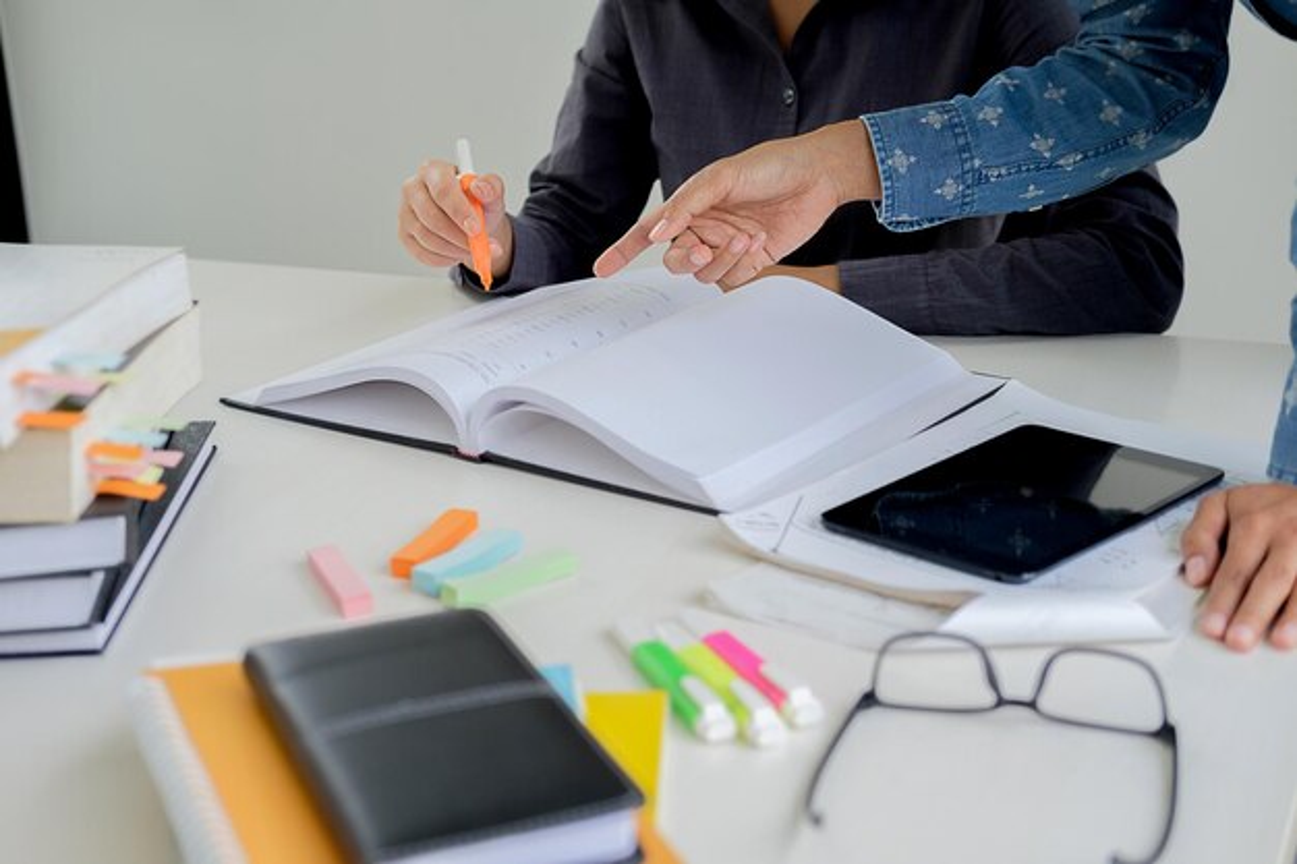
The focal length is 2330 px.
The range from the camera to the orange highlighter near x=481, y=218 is 1.47 m.
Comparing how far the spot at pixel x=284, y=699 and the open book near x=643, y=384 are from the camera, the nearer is the spot at pixel x=284, y=699.
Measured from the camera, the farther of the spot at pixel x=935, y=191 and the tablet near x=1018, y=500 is the spot at pixel x=935, y=191.
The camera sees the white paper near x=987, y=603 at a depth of 1.07 m.
